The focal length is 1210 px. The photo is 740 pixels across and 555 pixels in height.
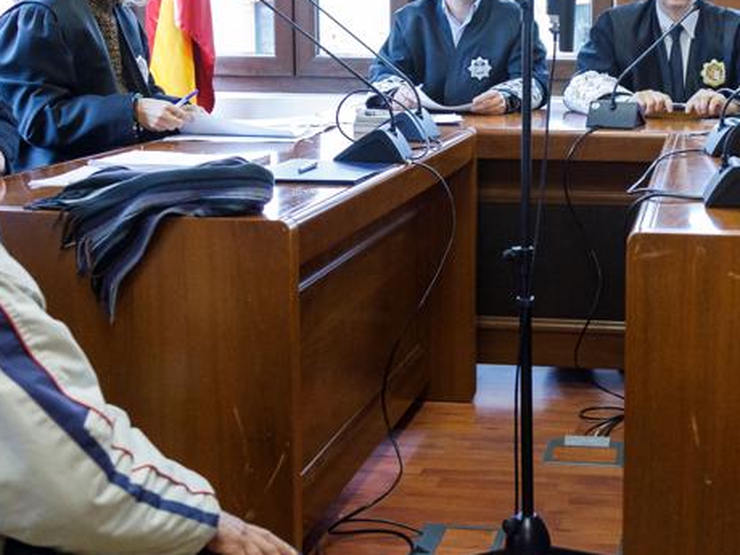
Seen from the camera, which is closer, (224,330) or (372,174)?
(224,330)

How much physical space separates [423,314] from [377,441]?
0.49 meters

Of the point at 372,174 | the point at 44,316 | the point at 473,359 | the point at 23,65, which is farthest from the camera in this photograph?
the point at 473,359

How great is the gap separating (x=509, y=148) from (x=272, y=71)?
2.20m

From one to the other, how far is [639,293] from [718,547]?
1.23ft

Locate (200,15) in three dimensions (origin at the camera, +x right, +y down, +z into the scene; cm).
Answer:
(-63, -100, 467)

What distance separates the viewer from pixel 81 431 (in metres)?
1.11

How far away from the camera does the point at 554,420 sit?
9.88 feet

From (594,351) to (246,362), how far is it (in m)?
1.65

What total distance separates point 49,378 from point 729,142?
159cm

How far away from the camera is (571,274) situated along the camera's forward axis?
10.5 ft

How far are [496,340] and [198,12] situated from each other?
2058 mm

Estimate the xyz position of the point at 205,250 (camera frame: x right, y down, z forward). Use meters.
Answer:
(-0.23, -0.04, 1.77)

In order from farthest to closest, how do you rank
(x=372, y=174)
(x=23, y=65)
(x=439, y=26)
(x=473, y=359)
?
1. (x=439, y=26)
2. (x=473, y=359)
3. (x=23, y=65)
4. (x=372, y=174)

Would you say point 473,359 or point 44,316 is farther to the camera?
point 473,359

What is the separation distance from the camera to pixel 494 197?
10.6 feet

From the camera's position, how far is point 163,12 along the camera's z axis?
465 centimetres

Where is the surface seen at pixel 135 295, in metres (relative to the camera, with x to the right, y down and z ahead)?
(-0.33, 0.02, 1.80)

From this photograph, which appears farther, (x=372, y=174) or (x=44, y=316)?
(x=372, y=174)

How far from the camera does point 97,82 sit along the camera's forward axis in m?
2.78

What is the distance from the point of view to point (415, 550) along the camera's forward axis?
2342mm

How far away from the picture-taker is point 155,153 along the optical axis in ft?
7.59

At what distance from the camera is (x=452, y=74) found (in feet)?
12.4
